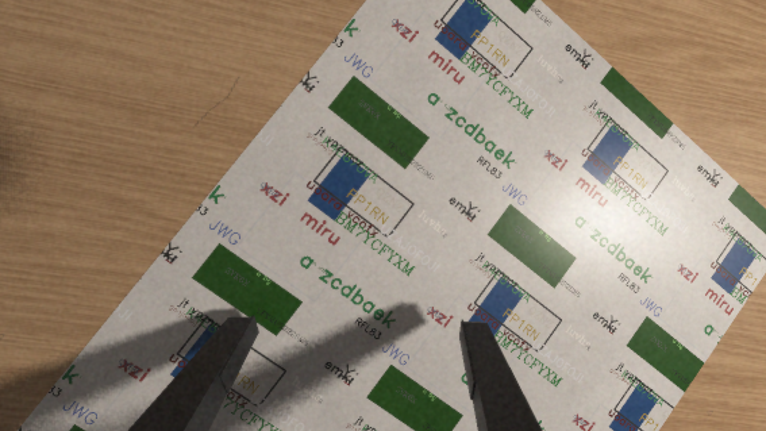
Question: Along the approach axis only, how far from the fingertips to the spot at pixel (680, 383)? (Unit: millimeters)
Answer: 13 mm or so.

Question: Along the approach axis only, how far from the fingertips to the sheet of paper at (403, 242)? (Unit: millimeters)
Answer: 25 mm or so.

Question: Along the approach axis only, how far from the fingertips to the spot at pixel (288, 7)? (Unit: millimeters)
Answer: 58 mm or so.

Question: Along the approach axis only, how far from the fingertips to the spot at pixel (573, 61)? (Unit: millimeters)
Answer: 67 mm or so.

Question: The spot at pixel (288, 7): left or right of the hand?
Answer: Hmm, left.

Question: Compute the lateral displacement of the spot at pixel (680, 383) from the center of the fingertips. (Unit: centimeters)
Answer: Close to 13.9 cm right.

